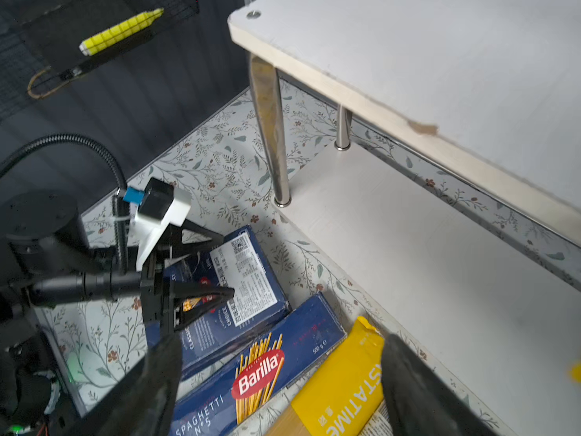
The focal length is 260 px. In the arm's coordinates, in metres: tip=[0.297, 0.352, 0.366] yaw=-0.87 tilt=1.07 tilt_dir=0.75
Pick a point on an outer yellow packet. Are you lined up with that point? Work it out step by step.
Outer yellow packet: pixel (338, 399)
Spot straight below the gripper: (300, 379)
Offset right in the picture ~ 0.049 m
Offset up in the picture ~ -0.022 m
Picture right, in the arm's axes = (cos(yaw), sin(yaw)) = (cos(-0.87), sin(-0.87)) = (0.645, -0.764)
Picture up, in the arm's axes = (-sin(yaw), cos(yaw)) = (0.764, 0.645)
Move = offset right * picture right + offset up * picture up = 0.049 * (0.645, -0.764) + (-0.022) * (0.764, 0.645) = (0.015, -0.052) m
Goal = tip + move = (0.297, 0.352) + (0.015, -0.052) = (0.312, 0.300) m
Distance to move = sqrt(0.015**2 + (-0.052)**2) = 0.054 m
Lined up (within 0.02 m)? 0.054 >= 0.02, so no
